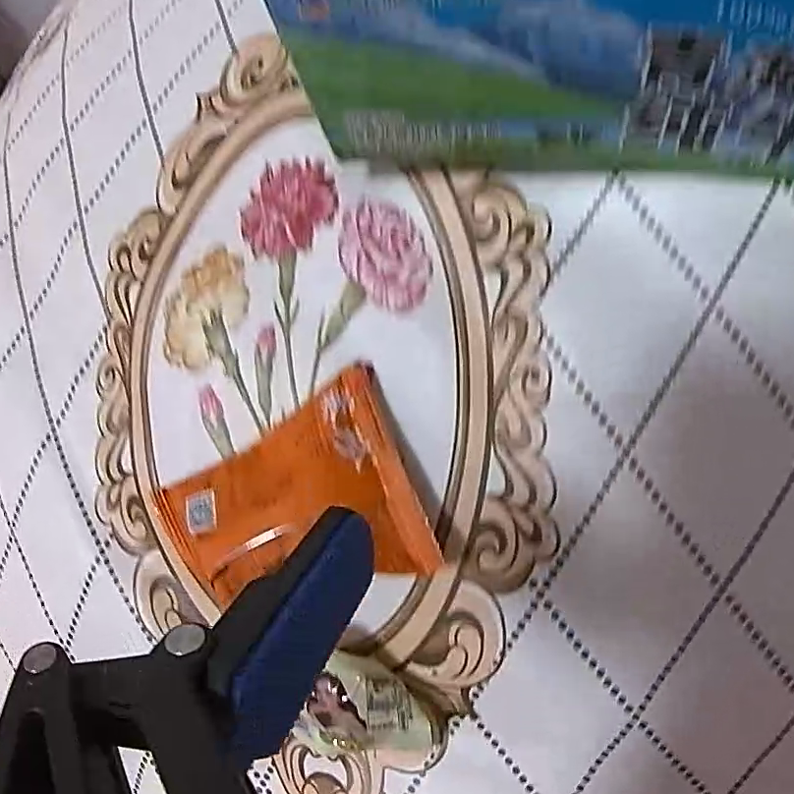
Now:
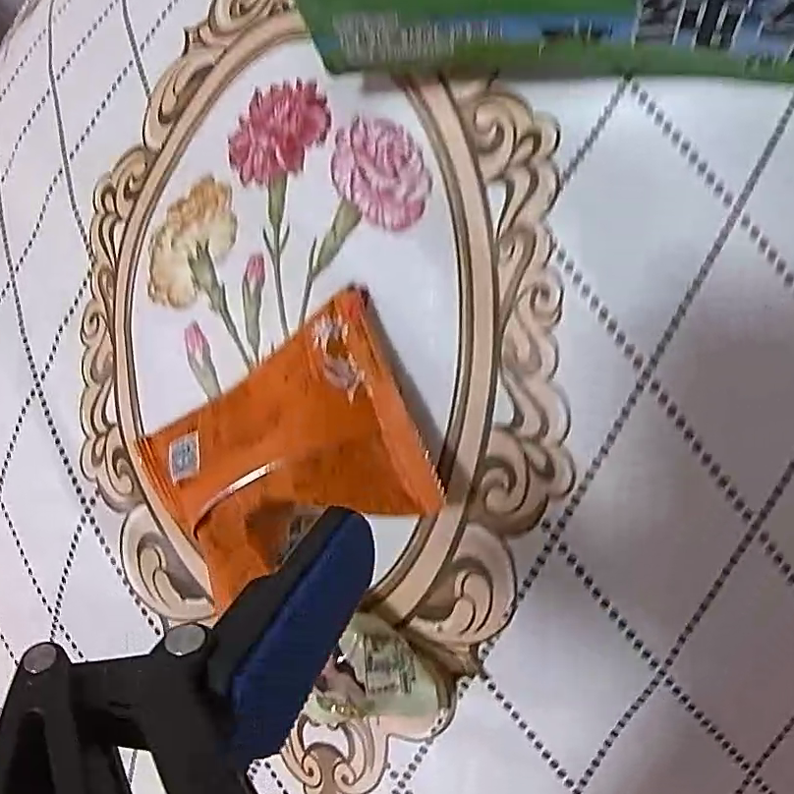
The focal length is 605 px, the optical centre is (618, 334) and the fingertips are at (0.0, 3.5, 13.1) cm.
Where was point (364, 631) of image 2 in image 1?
[366, 674]
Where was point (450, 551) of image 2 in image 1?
[445, 605]
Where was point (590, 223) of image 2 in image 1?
[577, 313]
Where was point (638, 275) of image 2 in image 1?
[620, 362]
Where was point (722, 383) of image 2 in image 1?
[696, 461]
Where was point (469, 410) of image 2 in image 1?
[464, 479]
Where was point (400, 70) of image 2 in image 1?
[404, 160]
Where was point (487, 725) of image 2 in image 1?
[476, 762]
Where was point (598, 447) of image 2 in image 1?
[581, 516]
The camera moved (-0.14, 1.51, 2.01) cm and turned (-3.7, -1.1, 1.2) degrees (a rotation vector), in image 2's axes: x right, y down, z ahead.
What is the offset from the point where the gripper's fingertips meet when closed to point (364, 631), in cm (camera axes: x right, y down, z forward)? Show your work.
Same point in image 1: (366, 674)
Lens distortion: too large to triangulate
Estimated depth ≈ 17.5 cm
Right of the camera ≈ -8.6 cm
Down from the camera ≈ 10.1 cm
Offset = (right, down, depth) - fingertips = (-8.6, 10.1, 17.5) - (0.0, 3.5, 13.1) = (-8.6, 6.6, 4.4) cm
Between the fingers? no
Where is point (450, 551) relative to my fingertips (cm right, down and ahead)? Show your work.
Same point in image 1: (445, 605)
Lens distortion: too large to triangulate
Estimated depth ≈ 18.6 cm
Right of the camera ≈ -5.6 cm
Down from the camera ≈ 7.2 cm
Offset = (right, down, depth) - fingertips = (-5.6, 7.2, 18.6) - (0.0, 3.5, 13.1) = (-5.6, 3.7, 5.5) cm
Between the fingers? no
